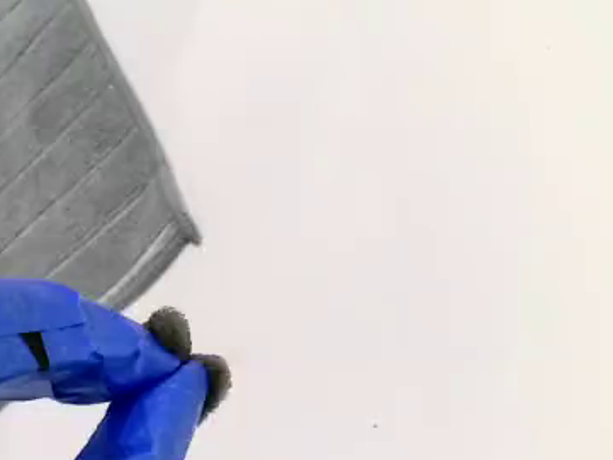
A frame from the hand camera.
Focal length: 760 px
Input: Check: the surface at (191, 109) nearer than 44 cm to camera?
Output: Yes
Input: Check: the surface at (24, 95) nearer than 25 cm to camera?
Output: No
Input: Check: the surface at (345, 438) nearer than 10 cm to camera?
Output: No
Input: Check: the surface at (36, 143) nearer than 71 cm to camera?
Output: Yes
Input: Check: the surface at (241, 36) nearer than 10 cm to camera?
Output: No
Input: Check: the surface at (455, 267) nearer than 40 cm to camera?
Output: Yes
